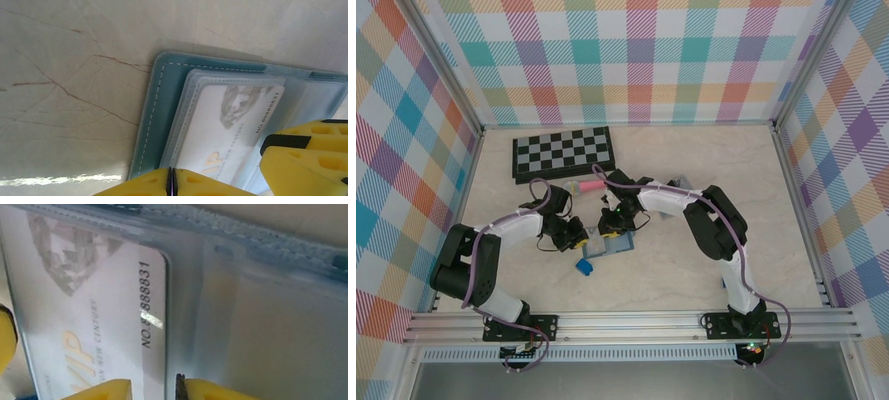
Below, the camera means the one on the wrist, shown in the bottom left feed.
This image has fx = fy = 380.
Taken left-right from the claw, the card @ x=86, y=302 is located 2 cm left.
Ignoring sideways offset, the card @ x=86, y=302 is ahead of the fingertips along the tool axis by 2 cm.
